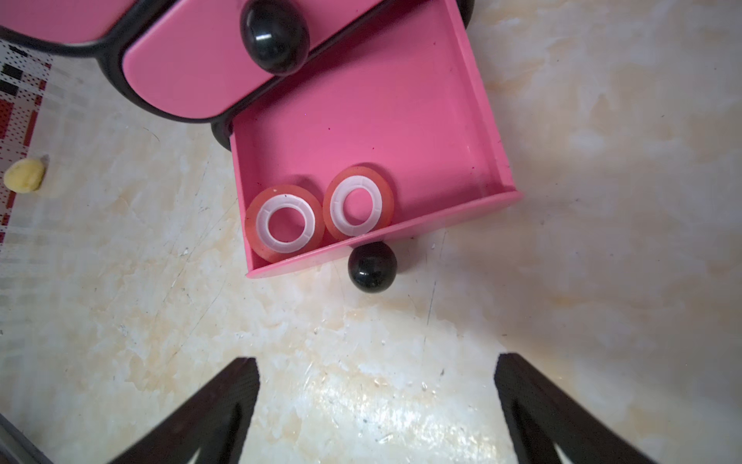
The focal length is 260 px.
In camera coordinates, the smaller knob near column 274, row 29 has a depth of 118 mm.
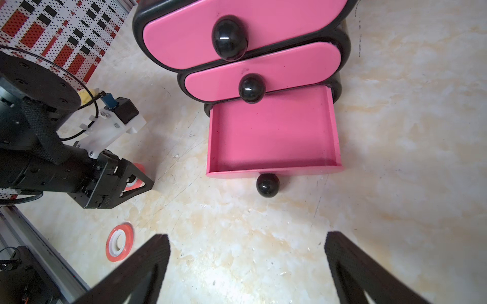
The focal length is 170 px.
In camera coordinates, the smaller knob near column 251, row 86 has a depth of 187 mm.
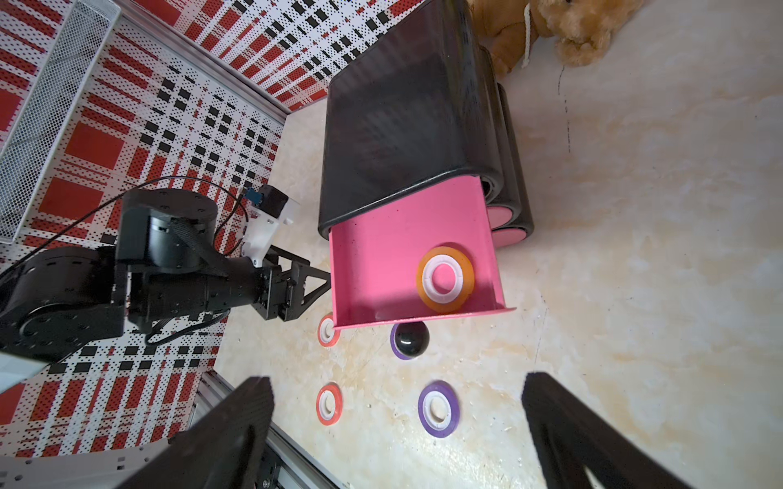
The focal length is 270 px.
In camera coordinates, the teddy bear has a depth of 320 mm.
